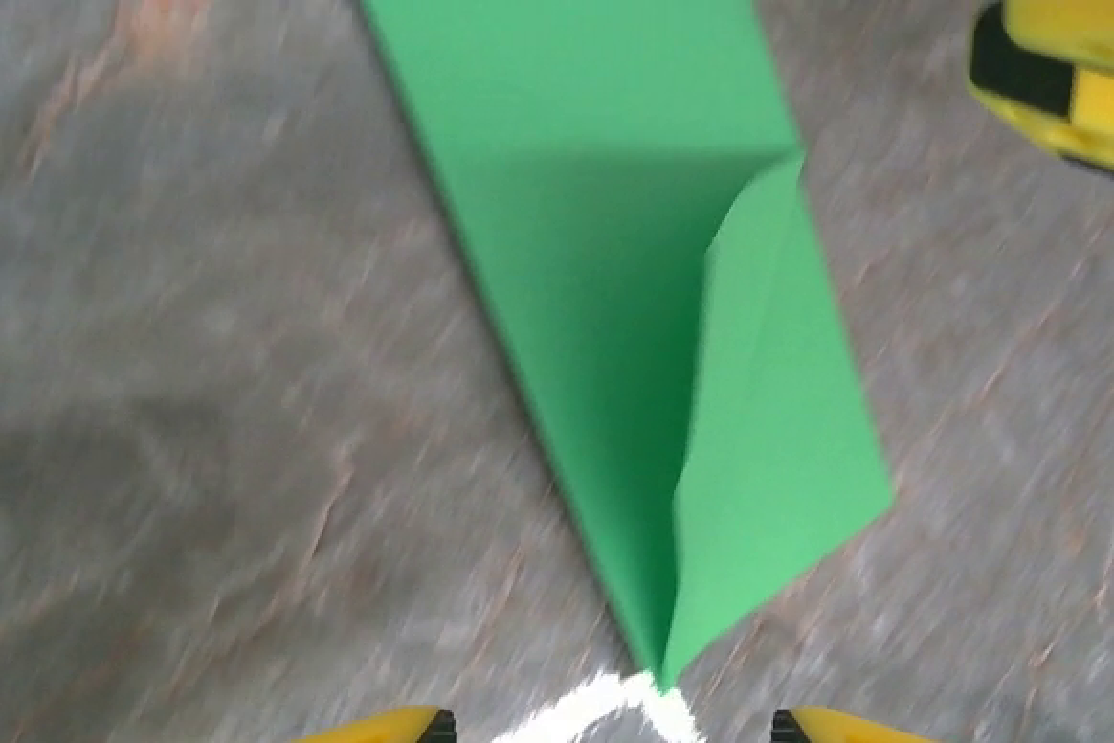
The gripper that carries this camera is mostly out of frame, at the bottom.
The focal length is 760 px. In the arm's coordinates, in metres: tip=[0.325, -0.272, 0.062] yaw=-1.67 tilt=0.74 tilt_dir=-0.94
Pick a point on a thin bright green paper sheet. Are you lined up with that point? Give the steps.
Thin bright green paper sheet: at (615, 148)
Spot straight below the gripper: (453, 658)
Gap right in the picture ≈ 0.037 m
Gap up in the picture ≈ 0.102 m
Picture right, in the arm's axes = (cos(yaw), sin(yaw)) = (cos(-1.67), sin(-1.67)) = (-0.099, -0.995)
Picture up, in the arm's axes = (-sin(yaw), cos(yaw)) = (0.995, -0.099)
Move = gap right · picture right + gap up · picture up = 0.037 · (-0.099, -0.995) + 0.102 · (0.995, -0.099) = (0.098, -0.047) m
Target = tip + move = (0.325, -0.272) + (0.098, -0.047) = (0.423, -0.319) m
Length of the move = √(0.098² + (-0.047)²) = 0.109 m
Lined up (within 0.02 m)? 0.109 ≥ 0.02, so no
